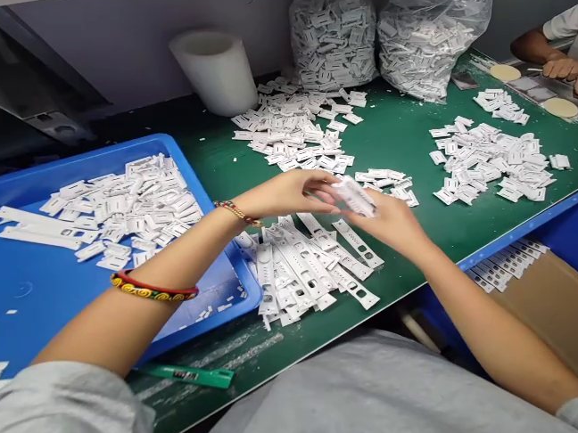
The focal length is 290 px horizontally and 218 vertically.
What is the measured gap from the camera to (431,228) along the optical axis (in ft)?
1.494

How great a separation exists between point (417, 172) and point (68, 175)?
0.609m

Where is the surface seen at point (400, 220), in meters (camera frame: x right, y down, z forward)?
(0.128, 0.007, 0.322)

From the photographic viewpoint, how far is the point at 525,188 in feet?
1.513

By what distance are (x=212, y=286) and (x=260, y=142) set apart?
32.4 cm

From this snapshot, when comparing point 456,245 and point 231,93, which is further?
point 231,93

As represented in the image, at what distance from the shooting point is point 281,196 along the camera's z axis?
300mm

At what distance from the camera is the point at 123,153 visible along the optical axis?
521 millimetres

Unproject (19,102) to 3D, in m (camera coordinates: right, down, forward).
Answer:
(-0.347, -0.200, 0.422)

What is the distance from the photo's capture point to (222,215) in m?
0.284

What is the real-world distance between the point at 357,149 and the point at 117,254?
1.445 ft

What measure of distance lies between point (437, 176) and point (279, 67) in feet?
1.587

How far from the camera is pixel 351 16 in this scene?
406 mm

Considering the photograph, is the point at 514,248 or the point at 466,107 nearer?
the point at 466,107

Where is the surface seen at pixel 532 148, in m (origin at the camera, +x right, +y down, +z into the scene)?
(0.463, -0.168, 0.467)

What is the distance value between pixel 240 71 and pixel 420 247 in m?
0.483

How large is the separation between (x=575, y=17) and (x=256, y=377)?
1.218m

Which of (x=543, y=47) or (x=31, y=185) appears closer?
(x=31, y=185)

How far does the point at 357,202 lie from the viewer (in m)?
0.342

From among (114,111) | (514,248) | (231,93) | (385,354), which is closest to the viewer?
(385,354)

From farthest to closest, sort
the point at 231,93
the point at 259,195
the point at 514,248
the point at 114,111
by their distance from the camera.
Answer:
the point at 514,248 → the point at 114,111 → the point at 231,93 → the point at 259,195

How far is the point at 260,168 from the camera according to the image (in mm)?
526

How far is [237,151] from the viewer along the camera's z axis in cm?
55.6
